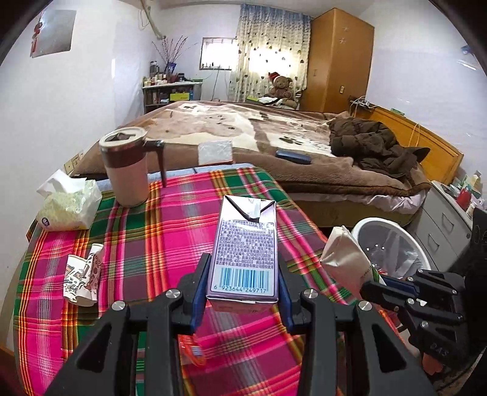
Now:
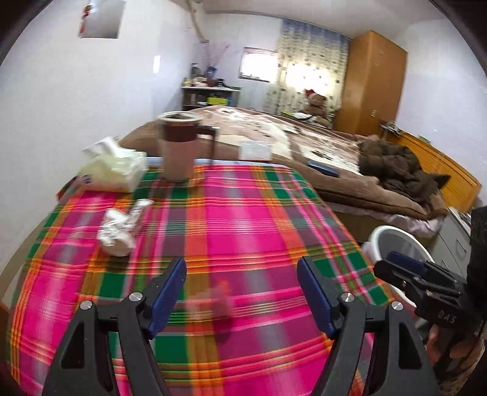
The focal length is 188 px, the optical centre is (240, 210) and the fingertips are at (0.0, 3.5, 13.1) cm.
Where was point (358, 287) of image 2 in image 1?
[337, 301]
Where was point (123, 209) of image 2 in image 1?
[82, 251]
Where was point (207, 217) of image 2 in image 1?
[166, 247]
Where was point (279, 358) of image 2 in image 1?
[256, 392]
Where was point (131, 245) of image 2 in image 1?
[92, 297]
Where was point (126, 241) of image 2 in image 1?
[85, 297]
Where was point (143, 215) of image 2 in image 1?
[99, 260]
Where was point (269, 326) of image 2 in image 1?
[243, 363]
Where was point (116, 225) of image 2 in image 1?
[77, 275]
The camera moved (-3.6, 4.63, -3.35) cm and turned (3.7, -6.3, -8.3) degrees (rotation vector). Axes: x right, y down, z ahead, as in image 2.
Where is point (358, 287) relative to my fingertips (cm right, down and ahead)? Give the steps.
In image 1: (337, 301)
Lens distortion: too large to triangulate
Depth by eye ≈ 22.1 cm
Right of the camera ≈ 17.4 cm
Down from the camera ≈ 11.4 cm
From the fingertips = (right, down, depth) − fingertips = (17.4, 11.4, 22.1) − (0.0, 3.5, 13.1) = (17.4, 7.9, 9.0) cm
Between the fingers? no
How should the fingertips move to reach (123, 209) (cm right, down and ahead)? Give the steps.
In image 1: (82, 251)
Lens distortion: too large to triangulate
Depth by eye ≈ 27.9 cm
Right of the camera ≈ -20.3 cm
Down from the camera ≈ -0.2 cm
From the fingertips = (right, down, depth) − fingertips = (-20.3, -0.2, 27.9) − (0.0, 3.5, 13.1) = (-20.3, -3.7, 14.8) cm
Between the fingers? no
